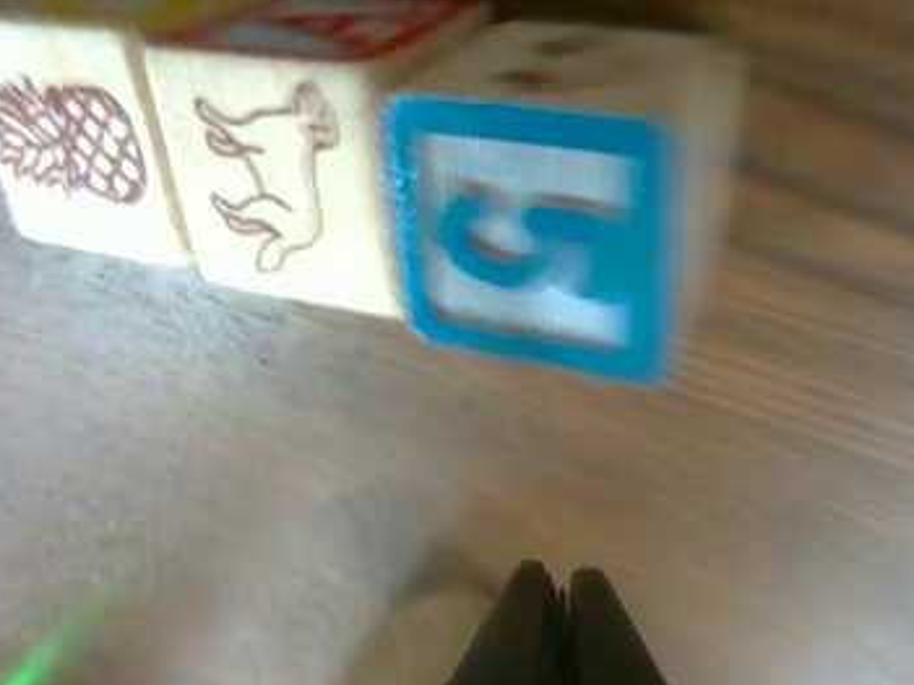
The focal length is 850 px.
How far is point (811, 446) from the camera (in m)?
0.126
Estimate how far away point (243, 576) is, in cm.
20.0
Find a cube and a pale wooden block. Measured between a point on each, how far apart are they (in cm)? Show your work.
Cube: at (566, 128), depth ≈ 7.9 cm
Pale wooden block: at (45, 42), depth ≈ 9.6 cm
Difference in the image plane ≈ 6.1 cm
Depth difference = 9.6 - 7.9 = 1.7 cm
Distance = sqrt(difference in the image plane^2 + depth difference^2) = sqrt(6.1^2 + 1.7^2) = 6.3 cm
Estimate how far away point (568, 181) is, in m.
0.082
